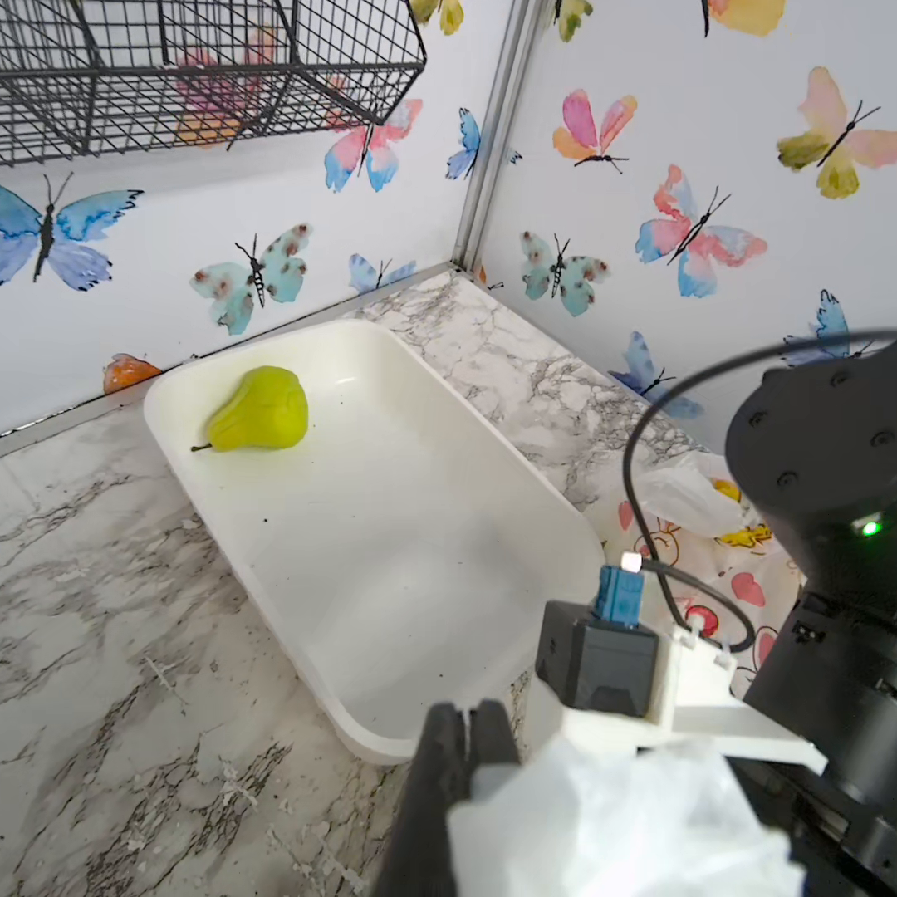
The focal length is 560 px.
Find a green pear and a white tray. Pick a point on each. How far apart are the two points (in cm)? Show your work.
Green pear: pixel (258, 417), depth ~ 48.1 cm
White tray: pixel (397, 538), depth ~ 49.6 cm
Difference across the image ~ 15.5 cm
Depth difference = 49.6 - 48.1 = 1.5 cm
Distance = sqrt(difference across the image**2 + depth difference**2) = sqrt(15.5**2 + 1.5**2) = 15.6 cm
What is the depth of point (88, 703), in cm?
35.5
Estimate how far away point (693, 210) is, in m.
0.69
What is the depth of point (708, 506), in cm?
42.4
